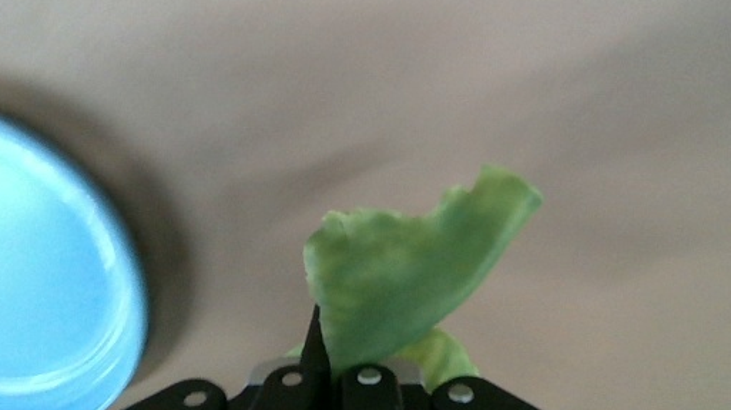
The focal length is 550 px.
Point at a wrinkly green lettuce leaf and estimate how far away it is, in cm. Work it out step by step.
Pixel: (388, 272)
Opposite edges: (316, 301), (507, 244)
Span in pixels = √((507 − 316)² + (301 − 244)²) = 199 px
Real span ≈ 4.8 cm
Depth = focal length × real span / span in pixels = 550 × 4.8 / 199 = 13.3 cm
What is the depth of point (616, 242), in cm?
27.2
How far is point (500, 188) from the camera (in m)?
0.133
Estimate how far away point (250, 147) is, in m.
0.261
